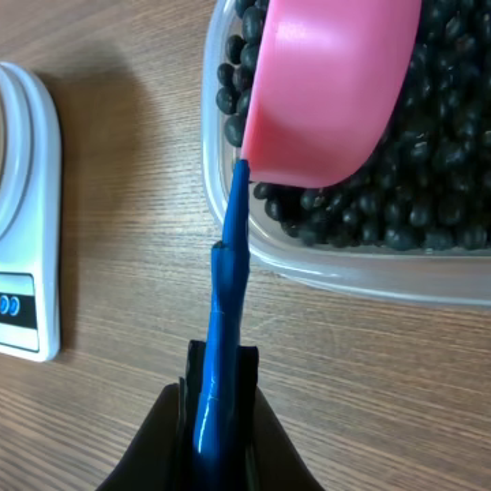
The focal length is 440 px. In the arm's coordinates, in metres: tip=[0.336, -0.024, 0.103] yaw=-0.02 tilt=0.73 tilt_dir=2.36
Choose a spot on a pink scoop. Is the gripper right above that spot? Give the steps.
Pink scoop: pixel (336, 48)
Spot straight below the gripper: (363, 337)
Offset right in the image ≈ 0.019 m (measured in the arm's xy plane; from this camera angle, the point appears left of the landing spot)
Offset up in the image ≈ 0.082 m
Image right, in the arm's axes = (cos(yaw), sin(yaw)) = (cos(-0.02), sin(-0.02)) = (1.000, -0.020)
Image up, in the arm's axes = (-sin(yaw), cos(yaw)) = (0.020, 1.000)
Move = offset right × image right + offset up × image up = 0.019 × (1.000, -0.020) + 0.082 × (0.020, 1.000) = (0.021, 0.082) m
New position = tip + move = (0.336, -0.024) + (0.021, 0.082) = (0.357, 0.058) m
Length of the move = √(0.021² + 0.082²) = 0.085 m
Lined up (within 0.02 m)? 0.085 ≥ 0.02, so no
